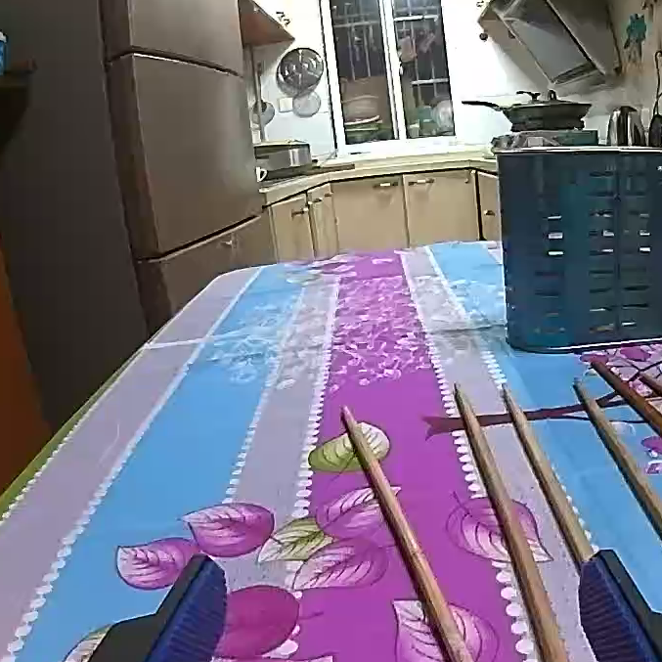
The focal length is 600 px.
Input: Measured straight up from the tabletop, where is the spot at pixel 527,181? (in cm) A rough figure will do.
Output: 12 cm
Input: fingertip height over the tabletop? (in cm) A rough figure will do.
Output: 7 cm
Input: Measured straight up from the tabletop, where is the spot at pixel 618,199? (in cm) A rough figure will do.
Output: 11 cm
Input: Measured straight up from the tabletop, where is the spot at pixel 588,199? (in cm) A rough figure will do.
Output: 11 cm
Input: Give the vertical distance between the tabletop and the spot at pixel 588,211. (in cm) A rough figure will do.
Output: 10 cm
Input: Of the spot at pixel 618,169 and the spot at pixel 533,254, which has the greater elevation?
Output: the spot at pixel 618,169
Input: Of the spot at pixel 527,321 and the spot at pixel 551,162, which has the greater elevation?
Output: the spot at pixel 551,162
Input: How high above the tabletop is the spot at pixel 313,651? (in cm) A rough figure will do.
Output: 0 cm
